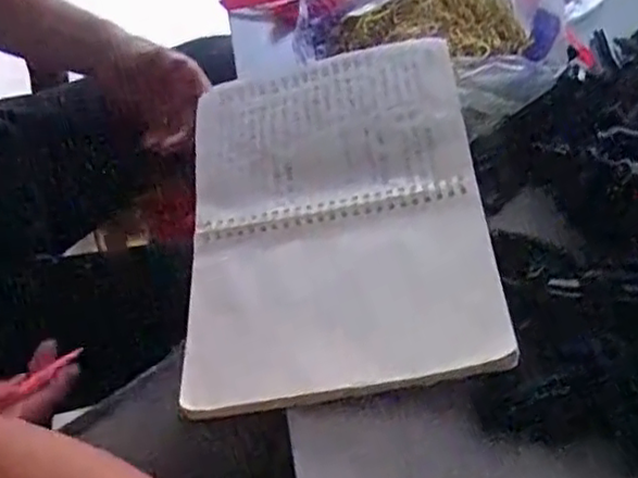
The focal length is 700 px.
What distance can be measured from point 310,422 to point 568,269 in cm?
18.6

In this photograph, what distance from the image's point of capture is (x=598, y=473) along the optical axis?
379 mm

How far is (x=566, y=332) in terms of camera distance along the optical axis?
1.350 feet

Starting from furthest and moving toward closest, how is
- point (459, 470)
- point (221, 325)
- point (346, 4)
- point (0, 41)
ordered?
point (0, 41) > point (346, 4) > point (221, 325) > point (459, 470)

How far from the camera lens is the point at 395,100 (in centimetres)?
52.5

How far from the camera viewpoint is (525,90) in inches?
21.13

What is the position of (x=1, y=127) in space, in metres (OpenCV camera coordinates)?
(-0.302, -0.106, 0.674)

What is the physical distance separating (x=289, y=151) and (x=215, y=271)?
0.11 metres

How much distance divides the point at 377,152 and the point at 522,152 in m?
0.11

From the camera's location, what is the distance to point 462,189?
18.95 inches

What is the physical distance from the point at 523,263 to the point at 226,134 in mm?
247

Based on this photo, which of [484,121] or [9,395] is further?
[484,121]

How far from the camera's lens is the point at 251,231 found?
0.51 meters

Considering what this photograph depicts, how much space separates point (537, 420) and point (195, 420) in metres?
0.20

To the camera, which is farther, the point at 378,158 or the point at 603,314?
the point at 378,158

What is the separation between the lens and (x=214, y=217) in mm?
521

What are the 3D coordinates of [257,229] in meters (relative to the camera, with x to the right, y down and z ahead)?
(-0.045, -0.007, 0.506)

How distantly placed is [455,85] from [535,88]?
6.6 centimetres

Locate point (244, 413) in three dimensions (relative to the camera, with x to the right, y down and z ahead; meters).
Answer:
(-0.046, 0.106, 0.427)

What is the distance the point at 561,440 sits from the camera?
15.37 inches

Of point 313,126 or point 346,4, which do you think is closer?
point 313,126

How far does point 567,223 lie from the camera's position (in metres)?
0.46

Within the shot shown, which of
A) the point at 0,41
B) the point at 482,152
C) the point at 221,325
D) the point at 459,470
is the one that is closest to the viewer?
the point at 459,470
